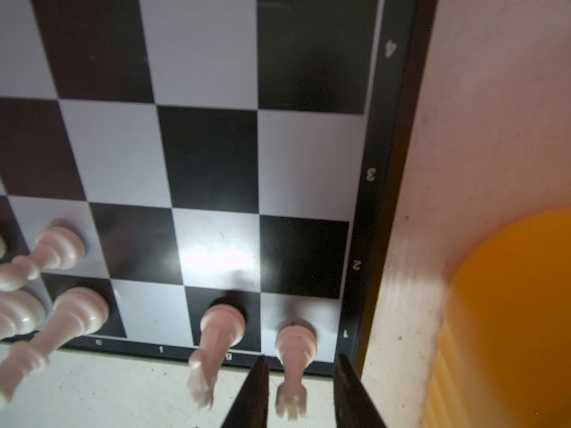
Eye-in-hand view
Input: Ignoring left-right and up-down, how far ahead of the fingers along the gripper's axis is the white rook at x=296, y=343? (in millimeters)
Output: 8 millimeters.
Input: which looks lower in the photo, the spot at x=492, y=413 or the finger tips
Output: The spot at x=492, y=413.
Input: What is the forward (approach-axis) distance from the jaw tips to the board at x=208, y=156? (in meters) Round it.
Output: 0.02 meters.
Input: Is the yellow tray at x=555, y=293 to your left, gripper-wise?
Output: No.
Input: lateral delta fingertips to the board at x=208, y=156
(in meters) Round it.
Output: Left by 0.03 meters.
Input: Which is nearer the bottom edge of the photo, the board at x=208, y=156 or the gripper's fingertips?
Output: The gripper's fingertips.
